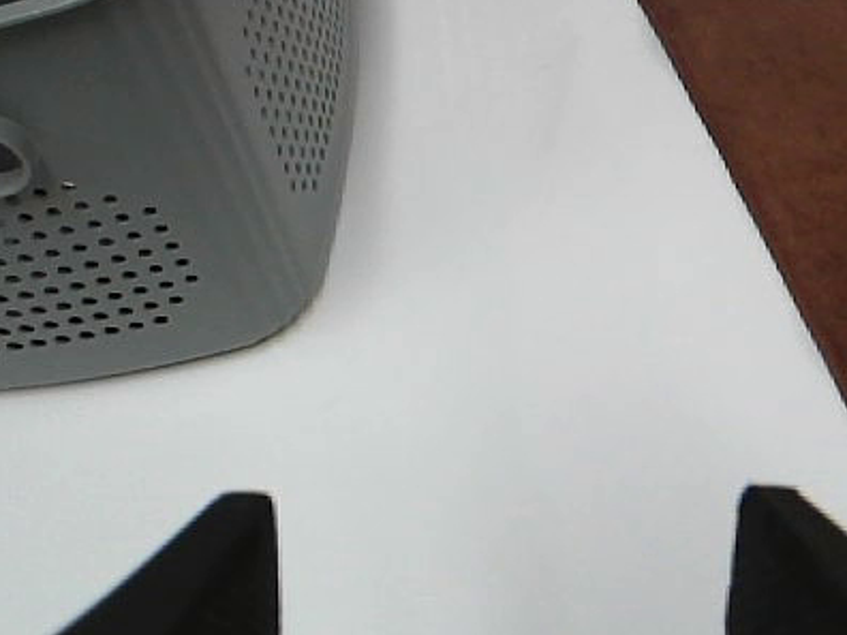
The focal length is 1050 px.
**How far must the fingertips go to be at the basket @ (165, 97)?**
Roughly 27.7 centimetres

